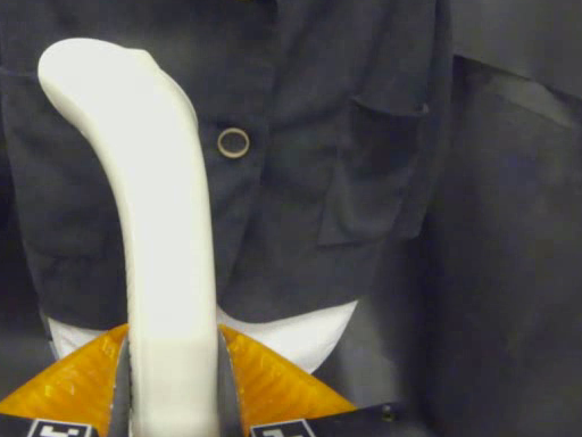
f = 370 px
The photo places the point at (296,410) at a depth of 9.2 cm.
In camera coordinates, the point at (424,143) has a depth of 35.0 cm.
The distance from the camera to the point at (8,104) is 15.9 cm.
